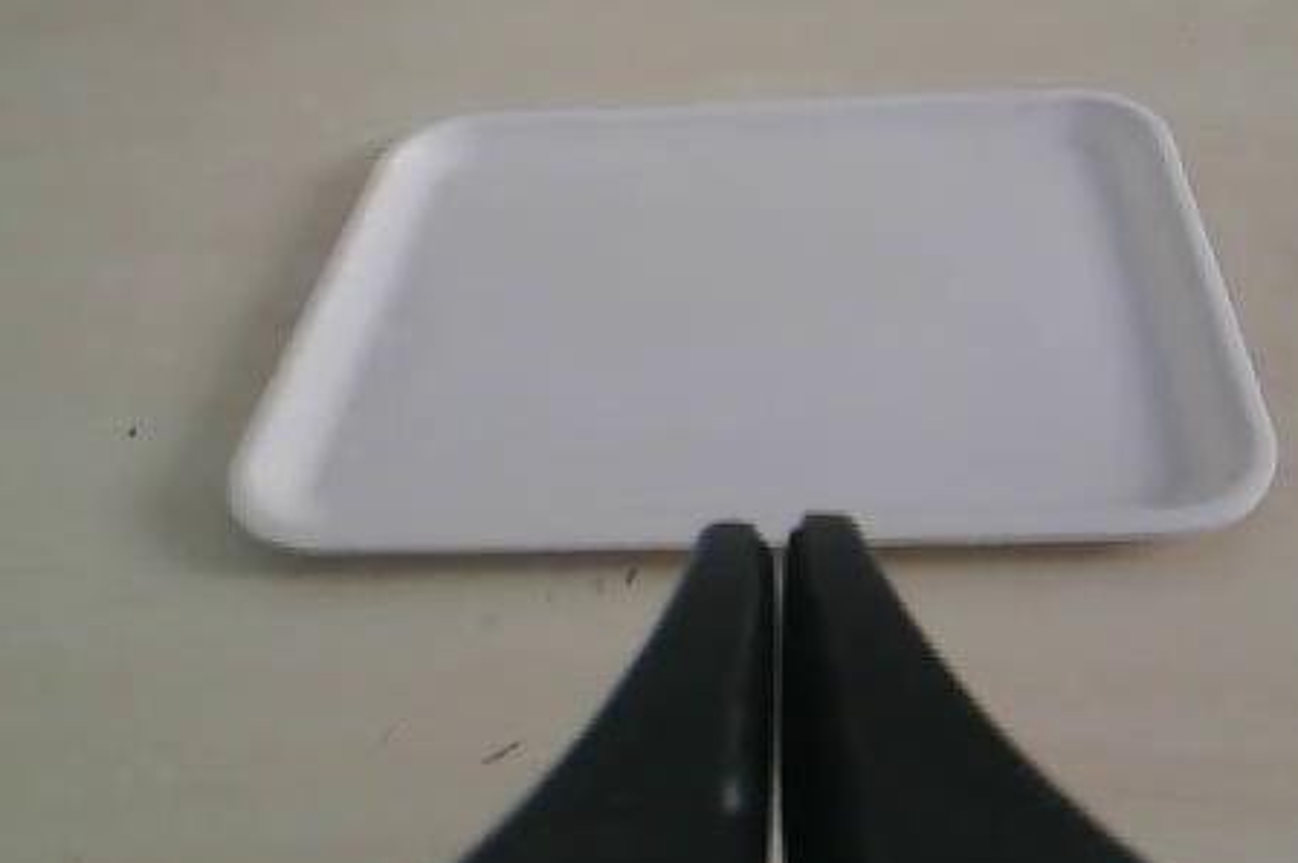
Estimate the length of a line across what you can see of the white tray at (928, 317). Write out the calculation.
Actual size ≈ 26.1 cm
Opposite edges: (295, 339), (1230, 311)
Apparent size = √((1230 − 295)² + (339 − 311)²) = 935 px
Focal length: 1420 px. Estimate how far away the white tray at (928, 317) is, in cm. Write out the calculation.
Distance = focal length × actual size / apparent size = 1420 × 26.1 / 935 = 39.6 cm
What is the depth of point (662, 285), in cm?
42.7
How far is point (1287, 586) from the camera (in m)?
0.324
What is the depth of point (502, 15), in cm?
57.8
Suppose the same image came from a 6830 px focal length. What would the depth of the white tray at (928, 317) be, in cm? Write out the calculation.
Distance = focal length × actual size / apparent size = 6830 × 26.1 / 935 = 190.7 cm
